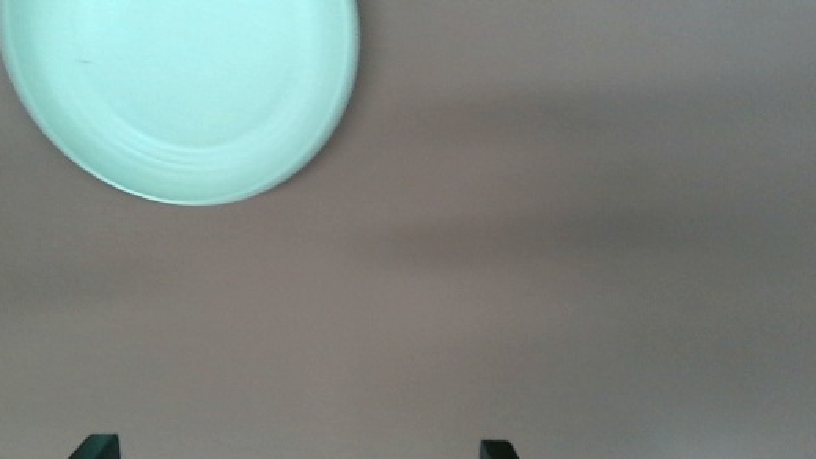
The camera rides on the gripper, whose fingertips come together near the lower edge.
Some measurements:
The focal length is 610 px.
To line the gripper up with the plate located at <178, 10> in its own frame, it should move 3.8 in left and 6.9 in up.
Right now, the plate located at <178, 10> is 12.9 in from the gripper tips.
